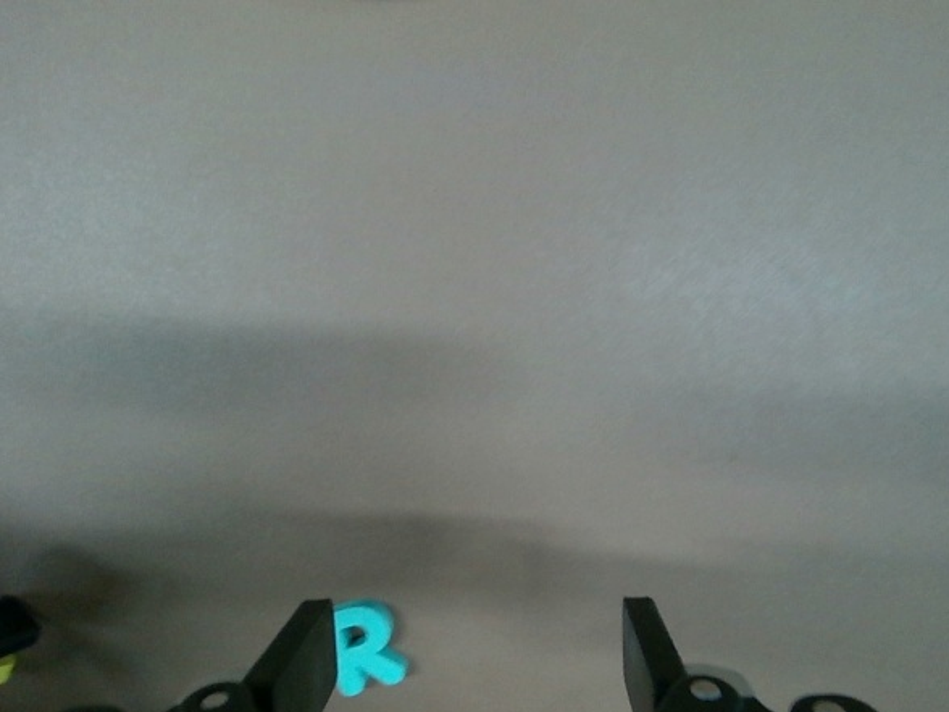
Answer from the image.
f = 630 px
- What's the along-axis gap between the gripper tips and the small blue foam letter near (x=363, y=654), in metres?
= 0.068
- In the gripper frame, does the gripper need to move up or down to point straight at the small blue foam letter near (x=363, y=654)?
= down
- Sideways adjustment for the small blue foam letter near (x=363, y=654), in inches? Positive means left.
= 1.9
